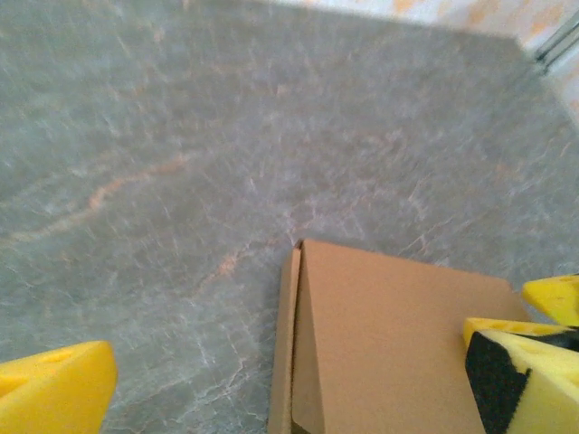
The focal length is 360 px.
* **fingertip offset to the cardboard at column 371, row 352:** Right by 4.9 cm, then down by 9.2 cm, then forward by 8.7 cm
